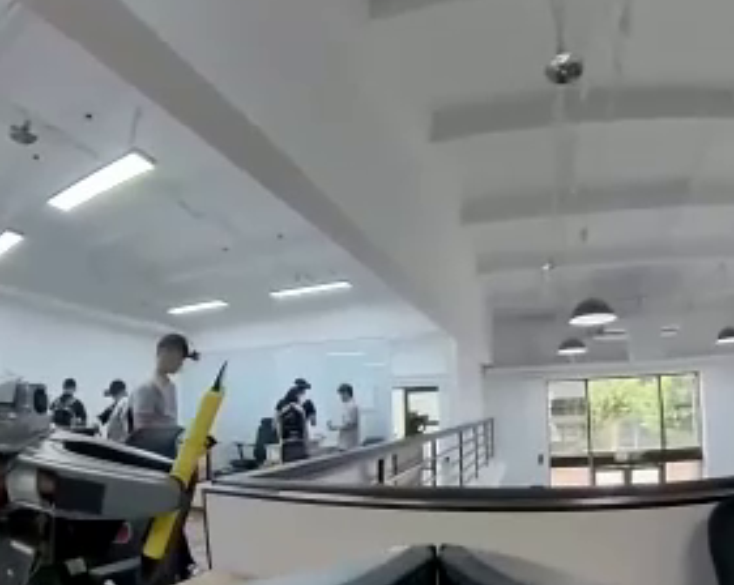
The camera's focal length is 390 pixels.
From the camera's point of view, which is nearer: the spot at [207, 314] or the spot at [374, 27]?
the spot at [374, 27]
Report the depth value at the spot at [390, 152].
around 9.0 feet
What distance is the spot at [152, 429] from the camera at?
around 5.3 feet
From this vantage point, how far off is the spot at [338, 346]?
around 19.8 feet
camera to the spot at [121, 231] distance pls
around 18.0 feet
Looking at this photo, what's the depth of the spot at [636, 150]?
around 11.5 feet
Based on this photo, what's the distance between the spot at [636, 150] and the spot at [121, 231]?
around 21.6 feet
